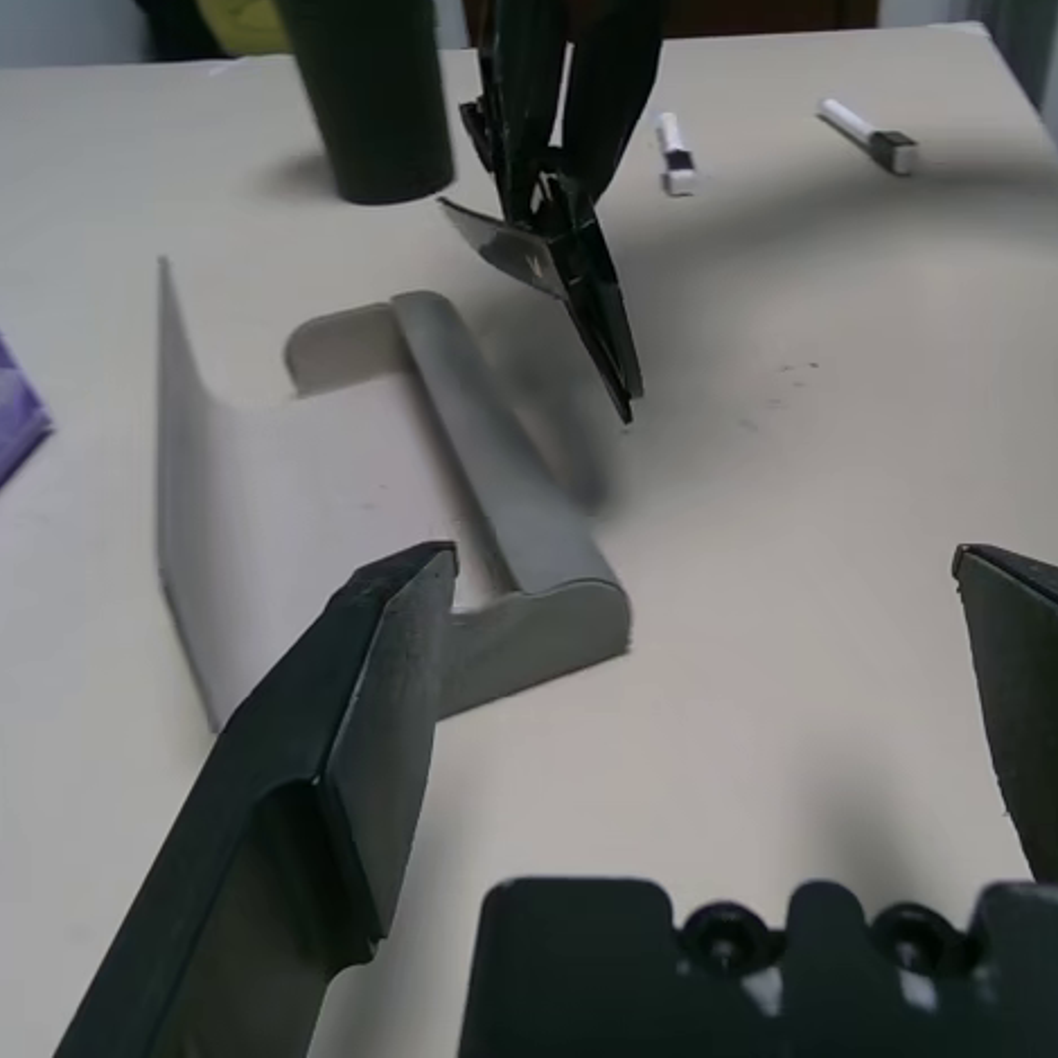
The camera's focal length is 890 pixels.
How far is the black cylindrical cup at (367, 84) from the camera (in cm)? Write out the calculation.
Real size ≈ 6.3 cm
Opposite edges: (307, 93), (441, 75)
Apparent size = √((441 - 307)² + (93 - 75)²) = 135 px
Depth = focal length · real size / apparent size = 890 · 6.3 / 135 = 41.5 cm
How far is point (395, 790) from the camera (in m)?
0.095
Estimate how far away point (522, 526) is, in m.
0.194
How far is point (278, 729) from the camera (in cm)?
8.1
